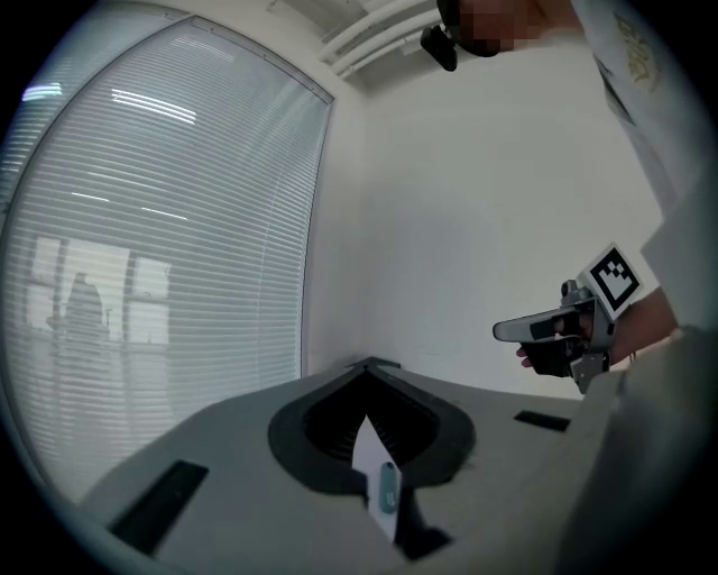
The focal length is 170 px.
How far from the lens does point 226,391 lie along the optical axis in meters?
0.383

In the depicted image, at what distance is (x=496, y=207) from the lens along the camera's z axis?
1.597 feet

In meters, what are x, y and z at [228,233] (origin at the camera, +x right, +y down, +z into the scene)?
(-0.403, -0.164, 0.426)

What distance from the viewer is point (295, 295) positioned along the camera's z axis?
1.982ft

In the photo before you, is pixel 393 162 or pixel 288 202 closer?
pixel 288 202

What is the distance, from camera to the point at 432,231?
0.634 metres

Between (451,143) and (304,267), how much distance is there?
2.890ft

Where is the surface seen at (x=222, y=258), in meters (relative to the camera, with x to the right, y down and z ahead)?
(-0.407, -0.082, 0.416)

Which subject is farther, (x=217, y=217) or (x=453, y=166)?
(x=453, y=166)

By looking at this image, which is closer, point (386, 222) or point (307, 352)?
point (307, 352)

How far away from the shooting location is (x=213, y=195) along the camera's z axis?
38.0 centimetres

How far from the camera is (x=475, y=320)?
19.86 inches

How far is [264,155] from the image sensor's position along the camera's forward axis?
1.620 feet

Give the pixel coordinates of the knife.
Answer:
(386, 493)

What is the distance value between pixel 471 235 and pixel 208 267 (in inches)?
33.90

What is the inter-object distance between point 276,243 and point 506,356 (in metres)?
0.864

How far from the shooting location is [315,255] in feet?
2.146

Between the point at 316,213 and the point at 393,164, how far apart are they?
0.520 meters
